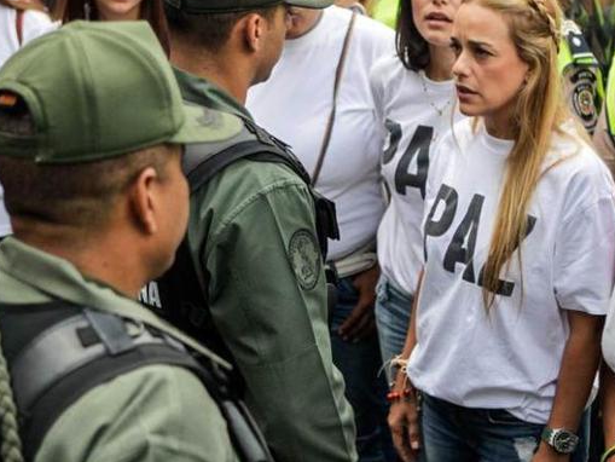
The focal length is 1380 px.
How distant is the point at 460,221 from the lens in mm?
3761

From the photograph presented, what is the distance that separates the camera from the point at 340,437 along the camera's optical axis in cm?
303

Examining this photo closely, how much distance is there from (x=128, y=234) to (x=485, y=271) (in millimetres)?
1628

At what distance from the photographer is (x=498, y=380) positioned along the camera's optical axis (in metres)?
3.70

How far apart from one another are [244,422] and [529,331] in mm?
1635

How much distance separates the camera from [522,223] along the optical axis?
361cm

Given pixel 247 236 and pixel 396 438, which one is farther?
pixel 396 438

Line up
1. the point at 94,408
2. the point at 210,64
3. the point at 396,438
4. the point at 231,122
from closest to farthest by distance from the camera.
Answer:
the point at 94,408 → the point at 231,122 → the point at 210,64 → the point at 396,438

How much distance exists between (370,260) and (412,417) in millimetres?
780

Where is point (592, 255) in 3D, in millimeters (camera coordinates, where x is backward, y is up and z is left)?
(-3582, -64, -740)

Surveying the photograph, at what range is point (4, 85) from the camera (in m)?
2.18

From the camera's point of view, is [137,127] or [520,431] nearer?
[137,127]

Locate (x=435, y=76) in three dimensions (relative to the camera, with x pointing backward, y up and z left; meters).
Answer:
(-4.51, 0.50, -0.42)

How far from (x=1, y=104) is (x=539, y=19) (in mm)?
1919

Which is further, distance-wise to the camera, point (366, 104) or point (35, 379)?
point (366, 104)

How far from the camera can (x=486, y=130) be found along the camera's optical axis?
3.83 m

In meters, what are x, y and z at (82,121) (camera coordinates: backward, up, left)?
(-2.13, 0.17, 0.35)

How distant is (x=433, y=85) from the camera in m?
4.48

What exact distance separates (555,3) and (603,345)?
100 cm

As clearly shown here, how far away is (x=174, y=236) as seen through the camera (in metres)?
2.29

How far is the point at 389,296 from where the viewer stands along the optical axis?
452 centimetres

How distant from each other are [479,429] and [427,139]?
107 centimetres

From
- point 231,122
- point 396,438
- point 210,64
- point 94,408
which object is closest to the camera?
point 94,408
